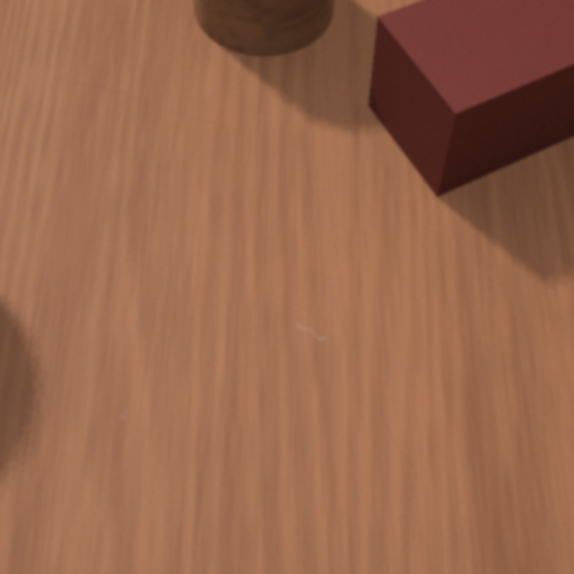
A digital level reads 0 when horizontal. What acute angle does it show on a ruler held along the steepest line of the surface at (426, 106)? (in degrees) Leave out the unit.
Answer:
90
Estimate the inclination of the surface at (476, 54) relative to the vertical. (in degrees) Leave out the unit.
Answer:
90
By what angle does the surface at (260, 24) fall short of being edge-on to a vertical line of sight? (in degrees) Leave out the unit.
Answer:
0
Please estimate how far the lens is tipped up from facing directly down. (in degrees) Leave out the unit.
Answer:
32
